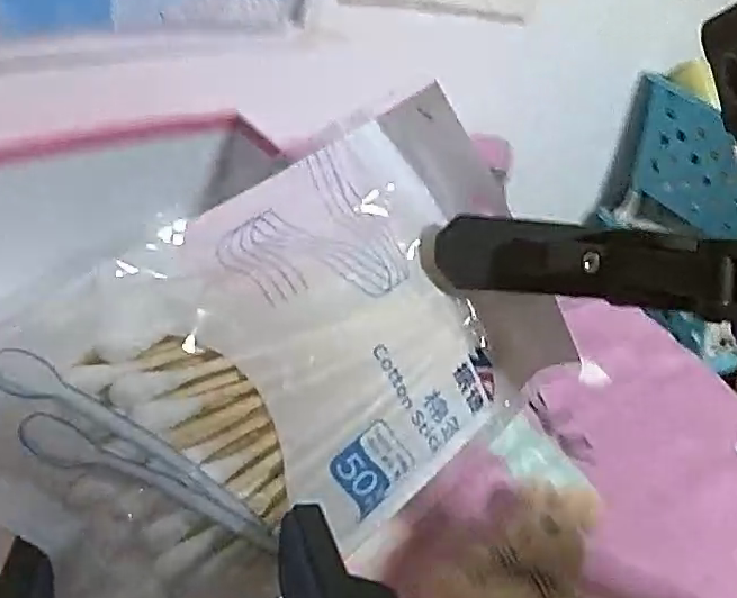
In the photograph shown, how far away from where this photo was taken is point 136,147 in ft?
1.26

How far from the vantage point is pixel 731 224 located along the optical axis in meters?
0.87

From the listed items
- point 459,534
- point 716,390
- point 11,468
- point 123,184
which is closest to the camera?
point 11,468

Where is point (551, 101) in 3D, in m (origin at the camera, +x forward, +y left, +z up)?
(0.773, -0.223, 0.227)

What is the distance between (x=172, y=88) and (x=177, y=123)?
2.35 inches

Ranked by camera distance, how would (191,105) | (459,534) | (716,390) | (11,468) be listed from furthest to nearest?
1. (716,390)
2. (191,105)
3. (459,534)
4. (11,468)

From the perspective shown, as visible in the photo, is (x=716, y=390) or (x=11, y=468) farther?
(x=716, y=390)

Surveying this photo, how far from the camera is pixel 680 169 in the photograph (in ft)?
2.98

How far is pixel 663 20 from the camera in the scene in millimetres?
863

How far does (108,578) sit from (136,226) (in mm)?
353

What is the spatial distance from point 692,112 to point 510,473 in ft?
2.28

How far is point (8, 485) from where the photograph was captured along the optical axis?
0.09m

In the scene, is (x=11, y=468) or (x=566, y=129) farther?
(x=566, y=129)

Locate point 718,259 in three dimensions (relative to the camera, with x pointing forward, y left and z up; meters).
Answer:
(0.144, -0.081, 0.010)

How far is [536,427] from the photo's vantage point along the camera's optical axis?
1.426ft

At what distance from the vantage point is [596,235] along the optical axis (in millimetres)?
177

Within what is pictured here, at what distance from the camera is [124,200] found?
0.40m

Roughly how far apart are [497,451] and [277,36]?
0.32 metres

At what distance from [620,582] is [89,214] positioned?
37.8 centimetres

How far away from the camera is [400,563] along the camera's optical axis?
12.65 inches

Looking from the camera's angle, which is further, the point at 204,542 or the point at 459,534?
the point at 459,534

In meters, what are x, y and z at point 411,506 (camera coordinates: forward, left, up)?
(0.352, -0.025, -0.106)
